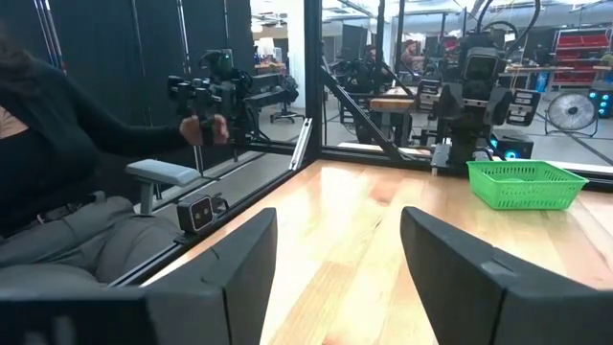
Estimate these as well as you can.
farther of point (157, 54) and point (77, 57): point (157, 54)
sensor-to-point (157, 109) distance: 7.6 feet
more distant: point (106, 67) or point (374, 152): point (106, 67)
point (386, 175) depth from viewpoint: 2.3 feet
